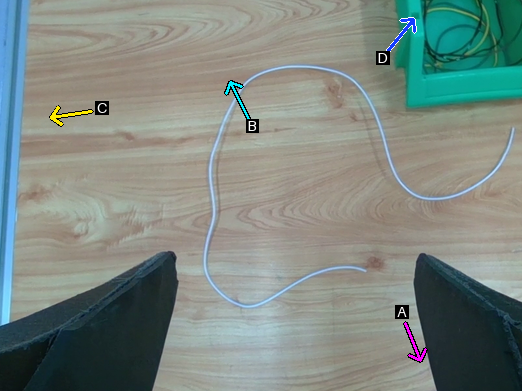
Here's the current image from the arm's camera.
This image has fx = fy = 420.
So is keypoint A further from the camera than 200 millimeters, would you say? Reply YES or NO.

YES

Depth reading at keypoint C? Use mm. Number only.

455

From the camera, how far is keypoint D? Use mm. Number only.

339

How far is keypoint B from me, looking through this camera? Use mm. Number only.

436

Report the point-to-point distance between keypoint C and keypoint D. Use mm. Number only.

362

